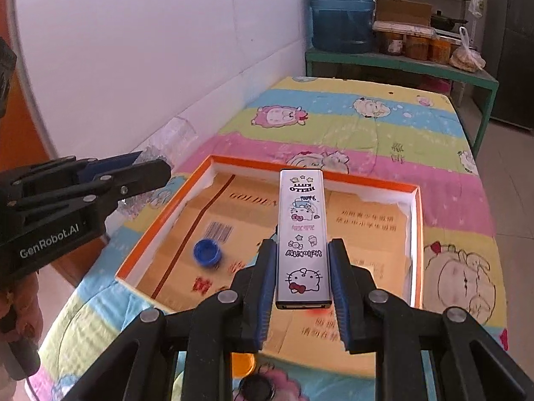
Width-wise, the white Hello Kitty case comes in at 2.4 cm.
Between the black cap @ (257, 388) and the striped cartoon cloth, the one closer to the camera is the black cap.
In the real scene, the white Hello Kitty case @ (302, 238) and the black cap @ (257, 388) are separated by 15.5 cm, point to point.
The blue cap @ (207, 252) lies at roughly 26.6 cm from the camera.
